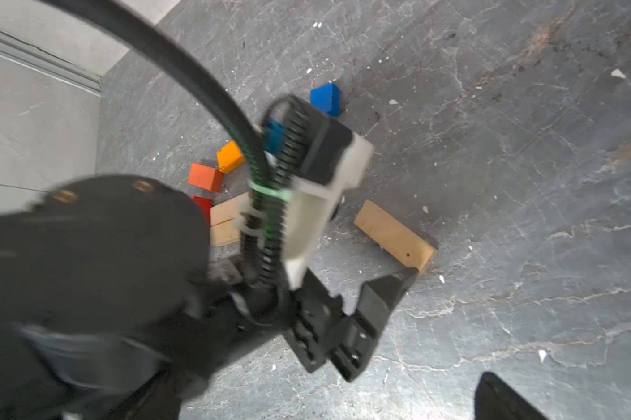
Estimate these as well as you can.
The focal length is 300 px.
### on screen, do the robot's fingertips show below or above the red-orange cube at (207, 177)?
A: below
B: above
A

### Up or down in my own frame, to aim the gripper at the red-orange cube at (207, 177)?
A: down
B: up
A

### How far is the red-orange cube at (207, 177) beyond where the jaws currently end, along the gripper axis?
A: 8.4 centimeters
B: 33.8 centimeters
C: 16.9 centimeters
B

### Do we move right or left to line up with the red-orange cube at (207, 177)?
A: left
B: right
A

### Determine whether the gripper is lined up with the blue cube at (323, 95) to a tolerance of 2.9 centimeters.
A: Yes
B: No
B

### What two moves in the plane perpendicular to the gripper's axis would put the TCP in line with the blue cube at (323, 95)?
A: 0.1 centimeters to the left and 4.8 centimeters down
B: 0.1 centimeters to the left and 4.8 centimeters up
B

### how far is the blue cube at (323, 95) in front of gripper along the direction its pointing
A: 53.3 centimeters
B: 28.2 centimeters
B

